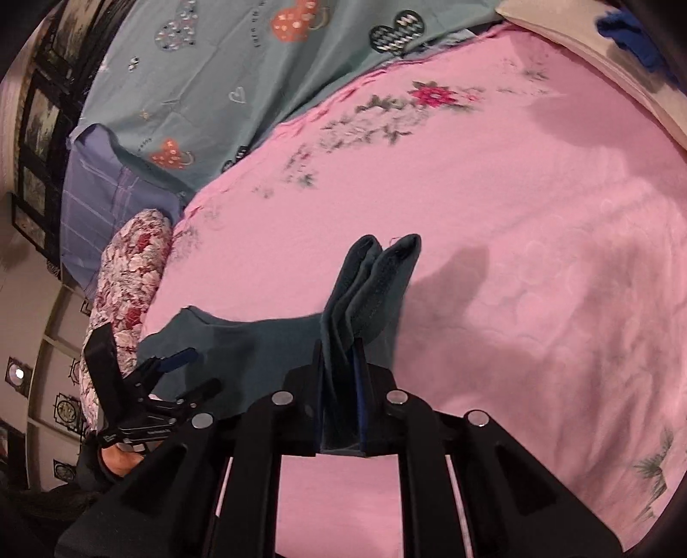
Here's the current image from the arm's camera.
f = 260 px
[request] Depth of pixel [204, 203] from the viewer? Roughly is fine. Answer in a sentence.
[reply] Pixel [204, 203] sits 73 centimetres from the camera.
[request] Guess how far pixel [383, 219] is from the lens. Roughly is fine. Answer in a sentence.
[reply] The range from the camera to pixel [383, 219] is 25 centimetres.
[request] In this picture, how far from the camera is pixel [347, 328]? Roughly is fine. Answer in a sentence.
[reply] The camera sees pixel [347, 328] at a depth of 12 centimetres.
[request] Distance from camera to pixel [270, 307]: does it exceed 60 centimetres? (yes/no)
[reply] No.
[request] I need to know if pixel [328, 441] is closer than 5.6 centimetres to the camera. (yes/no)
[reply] No.
